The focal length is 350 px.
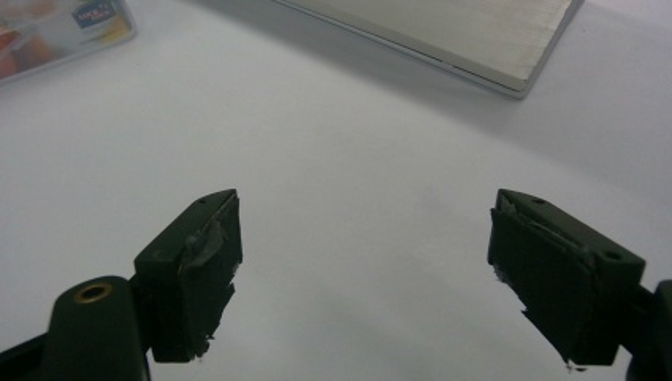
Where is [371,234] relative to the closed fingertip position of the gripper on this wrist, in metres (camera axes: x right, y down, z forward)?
(0.012, 0.018, 0.082)

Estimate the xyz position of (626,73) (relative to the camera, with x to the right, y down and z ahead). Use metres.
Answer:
(0.222, -0.088, 0.260)

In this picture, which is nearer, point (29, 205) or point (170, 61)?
point (29, 205)

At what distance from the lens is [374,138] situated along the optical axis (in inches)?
9.09

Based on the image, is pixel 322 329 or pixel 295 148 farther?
pixel 295 148

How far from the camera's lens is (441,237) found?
0.633 ft

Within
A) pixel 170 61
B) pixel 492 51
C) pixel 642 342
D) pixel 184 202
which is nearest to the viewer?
pixel 642 342

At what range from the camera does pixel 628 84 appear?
0.831 feet

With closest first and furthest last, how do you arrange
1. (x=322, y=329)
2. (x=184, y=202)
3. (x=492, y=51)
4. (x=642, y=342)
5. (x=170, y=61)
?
(x=642, y=342) → (x=322, y=329) → (x=184, y=202) → (x=492, y=51) → (x=170, y=61)

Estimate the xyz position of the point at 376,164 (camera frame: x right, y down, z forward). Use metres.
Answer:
(0.026, -0.016, 0.220)

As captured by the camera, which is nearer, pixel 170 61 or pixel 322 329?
pixel 322 329

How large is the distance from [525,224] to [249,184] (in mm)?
164

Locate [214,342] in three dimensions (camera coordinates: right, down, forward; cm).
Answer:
(-5.8, 7.3, 16.6)

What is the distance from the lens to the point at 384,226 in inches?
7.77

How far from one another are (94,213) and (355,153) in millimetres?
163

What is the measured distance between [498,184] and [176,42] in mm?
277

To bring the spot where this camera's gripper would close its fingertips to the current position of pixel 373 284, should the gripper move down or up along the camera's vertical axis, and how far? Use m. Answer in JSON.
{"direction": "down", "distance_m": 0.043}

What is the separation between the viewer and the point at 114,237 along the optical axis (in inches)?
7.70

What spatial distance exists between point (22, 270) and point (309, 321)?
159 millimetres

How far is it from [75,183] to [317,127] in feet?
0.518

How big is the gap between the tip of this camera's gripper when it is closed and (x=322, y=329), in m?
0.085

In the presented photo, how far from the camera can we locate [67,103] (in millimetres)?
253

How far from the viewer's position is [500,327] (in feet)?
0.551

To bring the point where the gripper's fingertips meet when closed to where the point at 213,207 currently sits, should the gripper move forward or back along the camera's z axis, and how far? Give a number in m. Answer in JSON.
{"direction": "back", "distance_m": 0.027}

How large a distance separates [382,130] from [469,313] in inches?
4.90

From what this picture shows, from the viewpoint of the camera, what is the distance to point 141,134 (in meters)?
0.237

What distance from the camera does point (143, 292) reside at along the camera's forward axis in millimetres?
65
